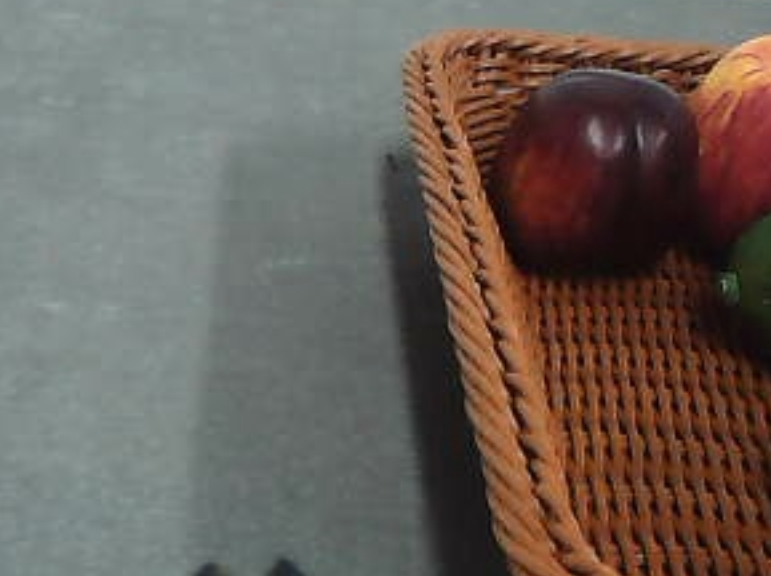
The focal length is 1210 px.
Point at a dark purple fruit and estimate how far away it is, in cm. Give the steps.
Location: (593, 174)
Opposite edges: (492, 170), (694, 170)
Size in pixels = 694 - 492 = 202 px
True size ≈ 6.1 cm
Distance from the camera = focal length × true size / size in pixels = 1210 × 6.1 / 202 = 36.5 cm
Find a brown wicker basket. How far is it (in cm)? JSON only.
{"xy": [636, 438], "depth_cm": 32.4}
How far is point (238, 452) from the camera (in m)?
0.321
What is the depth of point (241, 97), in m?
0.522
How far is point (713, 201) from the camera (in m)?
0.385
